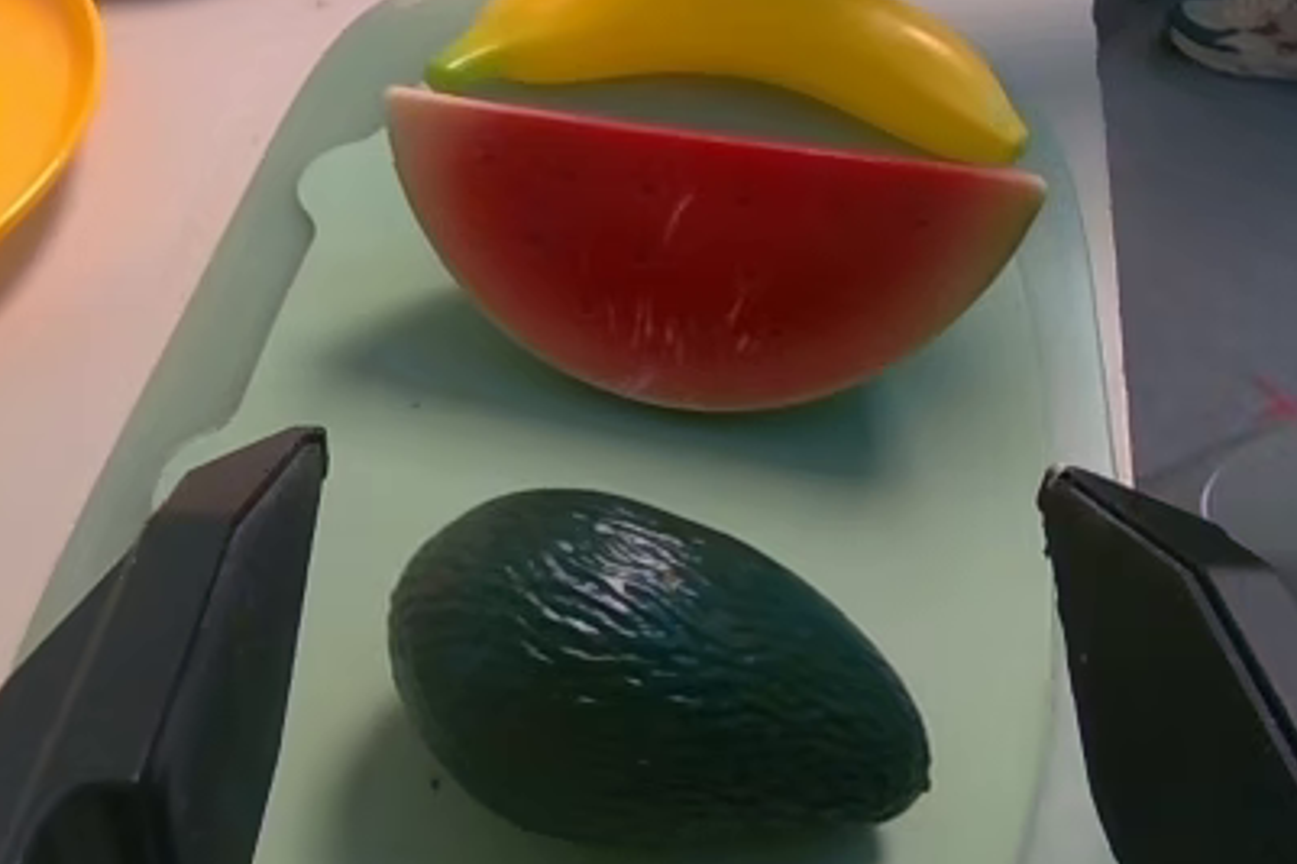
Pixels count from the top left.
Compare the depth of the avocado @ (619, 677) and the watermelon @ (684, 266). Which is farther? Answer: watermelon
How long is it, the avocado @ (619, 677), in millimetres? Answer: 73
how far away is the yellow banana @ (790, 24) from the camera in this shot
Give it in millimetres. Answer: 349
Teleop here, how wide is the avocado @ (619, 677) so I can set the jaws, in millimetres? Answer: 47
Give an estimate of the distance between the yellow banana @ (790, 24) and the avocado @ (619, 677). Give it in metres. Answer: 0.237
